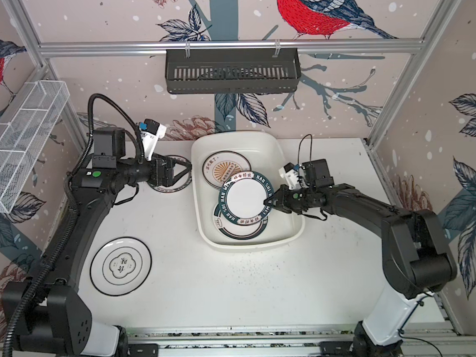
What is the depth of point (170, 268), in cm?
90.5
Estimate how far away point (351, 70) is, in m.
1.038
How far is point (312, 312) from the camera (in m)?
0.823
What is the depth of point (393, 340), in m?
0.619
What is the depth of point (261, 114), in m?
1.195
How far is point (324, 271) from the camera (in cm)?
91.2
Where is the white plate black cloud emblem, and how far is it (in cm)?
(120, 266), 90.3 cm
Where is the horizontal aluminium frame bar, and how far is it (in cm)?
(417, 50), 93.9 cm
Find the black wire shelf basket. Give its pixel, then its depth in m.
(187, 71), 0.955 m
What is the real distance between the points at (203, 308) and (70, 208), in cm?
50.2
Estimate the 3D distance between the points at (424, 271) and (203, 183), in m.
0.720
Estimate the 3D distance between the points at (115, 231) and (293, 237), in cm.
55.8
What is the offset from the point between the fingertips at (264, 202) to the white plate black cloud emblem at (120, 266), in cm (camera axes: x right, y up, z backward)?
-43.7, -18.6, 3.9
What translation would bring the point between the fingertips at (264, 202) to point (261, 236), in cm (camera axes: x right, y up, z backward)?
-0.9, -10.9, -0.7
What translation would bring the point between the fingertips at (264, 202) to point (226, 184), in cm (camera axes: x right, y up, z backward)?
-11.7, 5.2, -5.4
